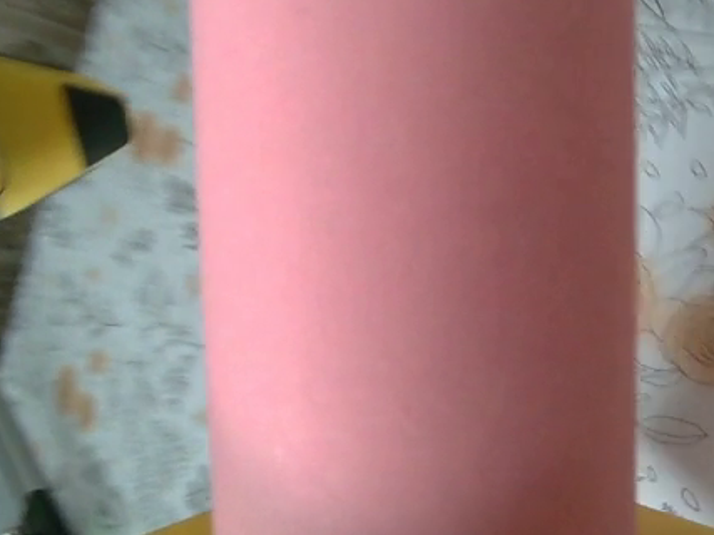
est. distance the sheet at (415, 241) to pixel (191, 127) (metres): 0.407
3D distance between pixel (663, 400) and pixel (487, 256) (metres): 0.180
range to the sheet at (415, 241) (metres): 0.048
distance camera to pixel (487, 256) (metres): 0.048
pixel (51, 278) to pixel (191, 127) depth separation (metres): 0.139
